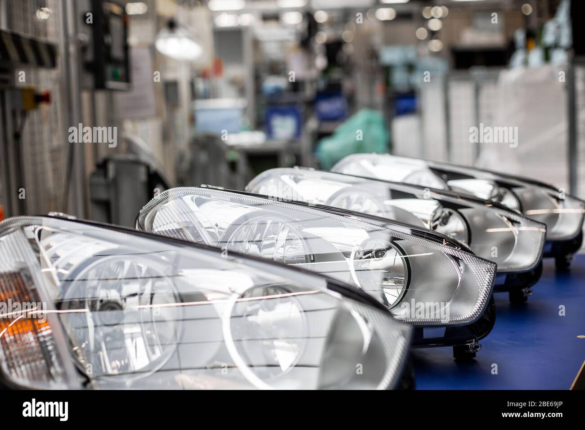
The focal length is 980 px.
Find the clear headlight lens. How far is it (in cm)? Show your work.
Location: (334, 248)
Endpoints: (150, 202), (489, 292)
Span in pixels = √((489 - 150)² + (292 - 202)²) = 351 px
Physical span ≈ 52.0 cm
Distance from the camera = focal length × physical span / span in pixels = 980 × 52.0 / 351 = 145.2 cm
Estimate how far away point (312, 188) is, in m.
1.64
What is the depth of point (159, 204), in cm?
148.7
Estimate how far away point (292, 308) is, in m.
1.28
